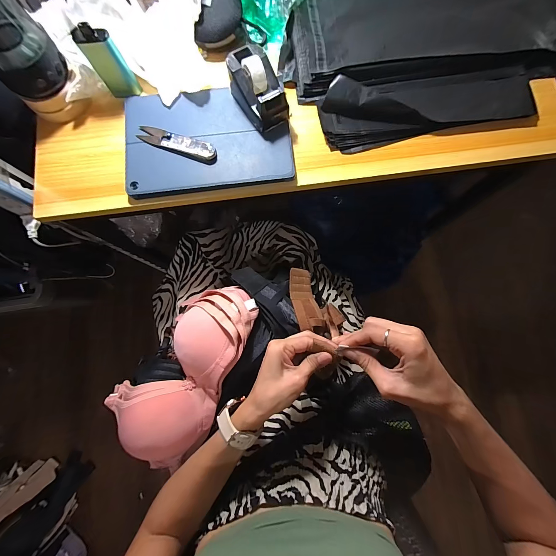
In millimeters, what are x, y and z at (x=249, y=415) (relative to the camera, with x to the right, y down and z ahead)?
(-32, 152, 293)

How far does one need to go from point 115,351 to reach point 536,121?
126.4cm

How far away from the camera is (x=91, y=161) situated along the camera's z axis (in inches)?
15.62

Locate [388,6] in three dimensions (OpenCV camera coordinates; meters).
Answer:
(0.176, -0.434, 0.422)

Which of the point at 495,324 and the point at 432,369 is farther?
the point at 495,324

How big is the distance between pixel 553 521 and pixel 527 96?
531mm

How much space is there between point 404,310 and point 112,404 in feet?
3.348

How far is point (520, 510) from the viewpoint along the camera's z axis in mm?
262

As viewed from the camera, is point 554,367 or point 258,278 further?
point 554,367

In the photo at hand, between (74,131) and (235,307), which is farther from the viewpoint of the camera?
(74,131)

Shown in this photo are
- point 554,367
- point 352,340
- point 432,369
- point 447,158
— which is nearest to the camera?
point 432,369

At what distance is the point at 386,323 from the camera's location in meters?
0.279

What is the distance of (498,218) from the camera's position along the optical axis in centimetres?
88.6

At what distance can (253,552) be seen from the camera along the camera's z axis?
0.232 m

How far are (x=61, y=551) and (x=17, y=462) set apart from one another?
1.018ft

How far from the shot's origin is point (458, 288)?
3.224ft

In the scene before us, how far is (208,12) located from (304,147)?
0.781ft

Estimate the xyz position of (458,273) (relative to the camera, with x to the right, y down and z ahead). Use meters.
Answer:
(0.669, -0.018, 0.977)

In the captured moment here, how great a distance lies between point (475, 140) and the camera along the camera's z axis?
15.37 inches

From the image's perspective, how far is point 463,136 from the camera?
1.281 ft

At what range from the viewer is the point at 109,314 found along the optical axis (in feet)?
3.220

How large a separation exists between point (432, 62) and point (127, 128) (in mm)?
471

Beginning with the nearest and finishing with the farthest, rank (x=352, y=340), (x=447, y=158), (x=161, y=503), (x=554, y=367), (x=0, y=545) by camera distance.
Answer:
(x=352, y=340)
(x=161, y=503)
(x=447, y=158)
(x=0, y=545)
(x=554, y=367)
